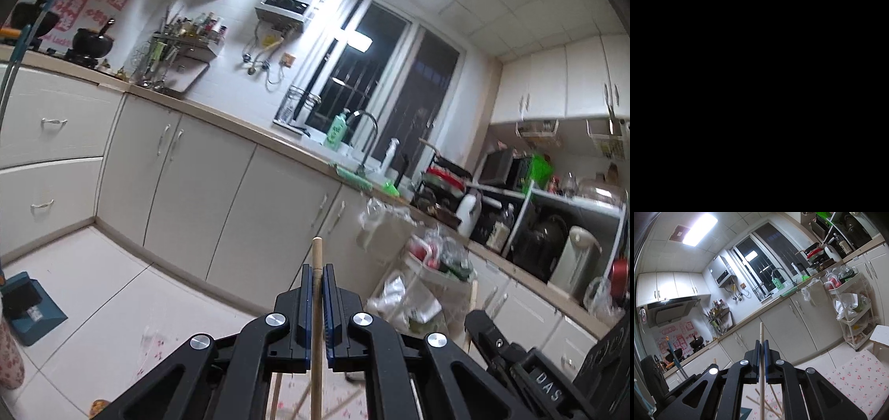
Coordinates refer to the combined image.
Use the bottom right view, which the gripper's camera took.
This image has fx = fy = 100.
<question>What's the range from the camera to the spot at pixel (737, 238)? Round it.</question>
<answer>Close to 145 cm.</answer>
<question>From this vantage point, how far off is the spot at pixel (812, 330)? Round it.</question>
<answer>Close to 90 cm.</answer>
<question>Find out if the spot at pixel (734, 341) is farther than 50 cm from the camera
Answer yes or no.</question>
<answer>yes</answer>
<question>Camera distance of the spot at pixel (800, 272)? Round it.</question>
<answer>I'd say 129 cm.</answer>
